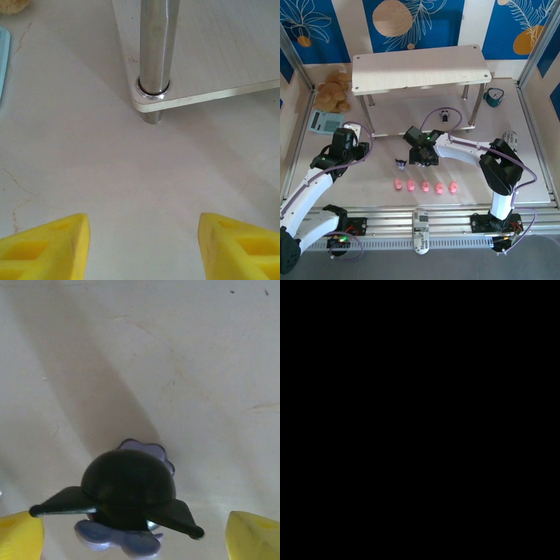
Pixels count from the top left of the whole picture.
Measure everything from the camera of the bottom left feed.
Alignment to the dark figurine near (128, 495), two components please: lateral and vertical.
Left by 0.2 cm, then up by 1.4 cm.
